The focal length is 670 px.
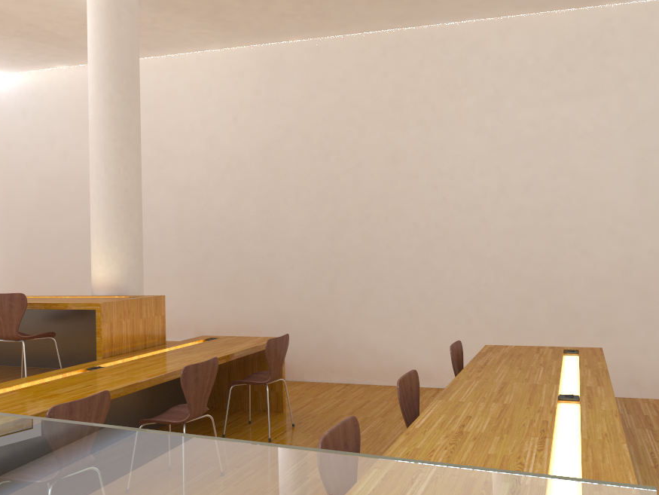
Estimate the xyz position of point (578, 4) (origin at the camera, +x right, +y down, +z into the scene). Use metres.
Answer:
(2.15, -2.10, 5.77)

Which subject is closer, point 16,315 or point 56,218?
point 16,315

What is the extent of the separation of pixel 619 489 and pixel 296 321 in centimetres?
545

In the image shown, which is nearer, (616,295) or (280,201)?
(616,295)

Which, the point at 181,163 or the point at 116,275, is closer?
the point at 116,275

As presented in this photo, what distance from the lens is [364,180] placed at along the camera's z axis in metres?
6.53

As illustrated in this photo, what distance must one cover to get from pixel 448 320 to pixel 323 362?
133cm

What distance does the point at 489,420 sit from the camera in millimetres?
2651

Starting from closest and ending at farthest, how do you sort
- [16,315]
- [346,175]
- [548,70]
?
[16,315], [548,70], [346,175]

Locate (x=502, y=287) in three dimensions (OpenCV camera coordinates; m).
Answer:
(1.57, 0.36, 6.08)

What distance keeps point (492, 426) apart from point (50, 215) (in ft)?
22.0

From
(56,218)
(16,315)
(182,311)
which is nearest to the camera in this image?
(16,315)

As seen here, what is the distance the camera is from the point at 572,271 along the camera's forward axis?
19.3 feet

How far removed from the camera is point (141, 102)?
7434 millimetres

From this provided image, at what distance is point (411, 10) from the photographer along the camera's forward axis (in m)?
5.95

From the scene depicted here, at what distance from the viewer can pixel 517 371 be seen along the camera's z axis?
368 centimetres

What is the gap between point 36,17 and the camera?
6.19 meters

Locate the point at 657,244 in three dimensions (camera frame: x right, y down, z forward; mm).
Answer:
(2748, -26, 5648)

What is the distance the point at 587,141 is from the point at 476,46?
132 cm

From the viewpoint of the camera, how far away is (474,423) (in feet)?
8.56

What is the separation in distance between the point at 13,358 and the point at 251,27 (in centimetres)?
374

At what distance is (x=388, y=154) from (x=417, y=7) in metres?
1.36

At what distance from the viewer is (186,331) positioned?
7224 millimetres
